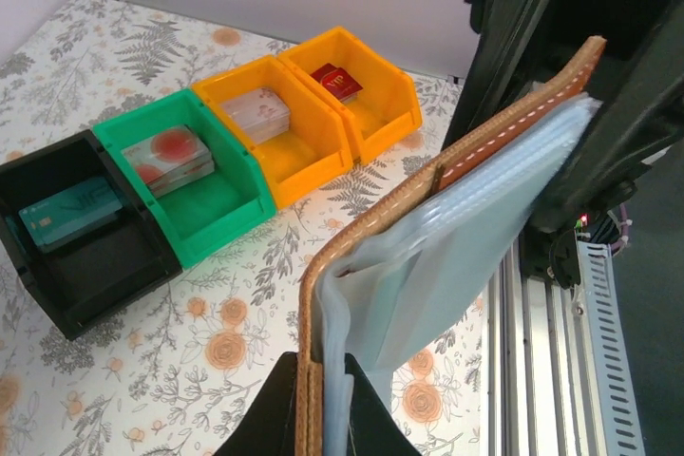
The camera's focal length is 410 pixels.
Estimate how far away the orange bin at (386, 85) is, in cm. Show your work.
Physical span: about 18.3 cm
Edge pixels: (320, 35), (398, 139)
Span in the image = sqrt((398 - 320)^2 + (139 - 35)^2) = 130 px
Distance from the camera = focal length * physical span / span in the image = 410 * 18.3 / 130 = 57.7 cm
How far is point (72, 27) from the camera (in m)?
0.638
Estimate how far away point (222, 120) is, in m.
0.465
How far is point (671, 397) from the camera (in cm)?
43.6
